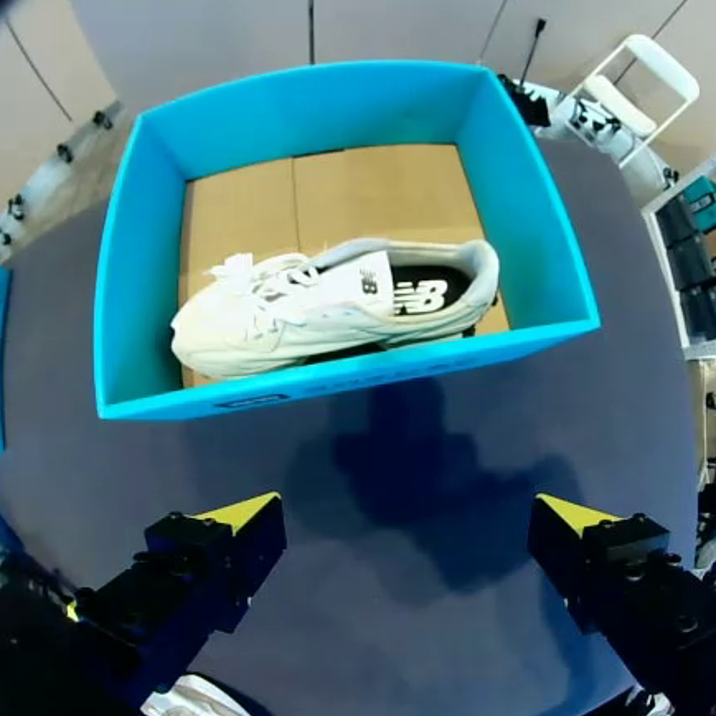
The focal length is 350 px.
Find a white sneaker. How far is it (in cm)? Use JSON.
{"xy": [274, 314], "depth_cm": 23.8}
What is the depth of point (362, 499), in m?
0.326
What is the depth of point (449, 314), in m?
0.256
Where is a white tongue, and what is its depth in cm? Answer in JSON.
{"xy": [362, 281], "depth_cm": 24.4}
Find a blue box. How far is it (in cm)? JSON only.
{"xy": [347, 104], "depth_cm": 28.5}
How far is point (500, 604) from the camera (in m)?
0.332
